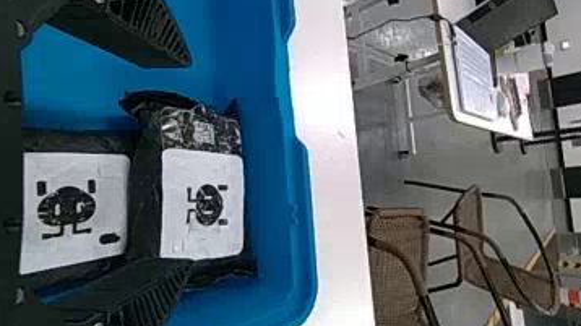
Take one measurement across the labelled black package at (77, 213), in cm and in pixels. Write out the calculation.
True span ≈ 7.8 cm
Edge pixels: (76, 279), (80, 133)
Span in the image = √((80 - 76)² + (279 - 133)²) = 146 px
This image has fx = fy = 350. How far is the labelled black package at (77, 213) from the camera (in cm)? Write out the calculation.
Distance = focal length × true span / span in the image = 350 × 7.8 / 146 = 18.7 cm
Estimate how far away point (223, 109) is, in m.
0.270
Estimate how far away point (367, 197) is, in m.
1.843
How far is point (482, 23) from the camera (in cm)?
100.4
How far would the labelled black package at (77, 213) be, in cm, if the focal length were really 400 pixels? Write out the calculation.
Distance = focal length × true span / span in the image = 400 × 7.8 / 146 = 21.4 cm
